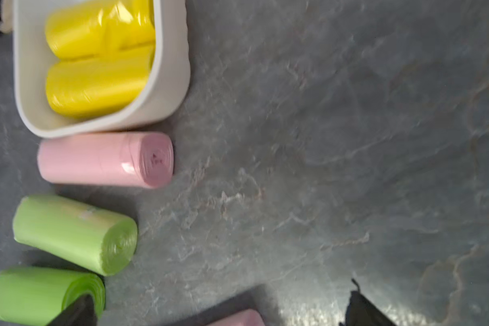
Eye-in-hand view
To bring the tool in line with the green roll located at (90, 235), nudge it left.
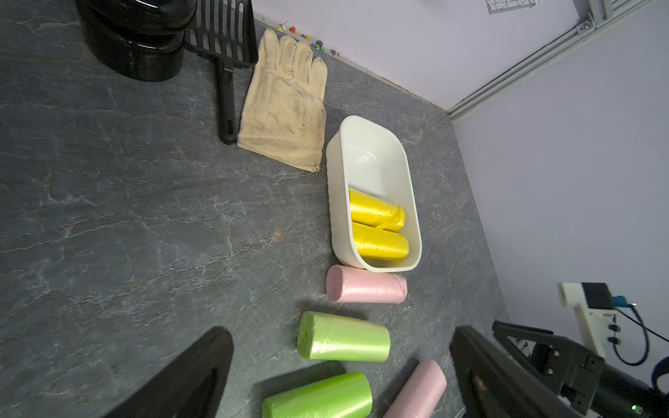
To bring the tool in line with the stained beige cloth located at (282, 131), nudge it left.
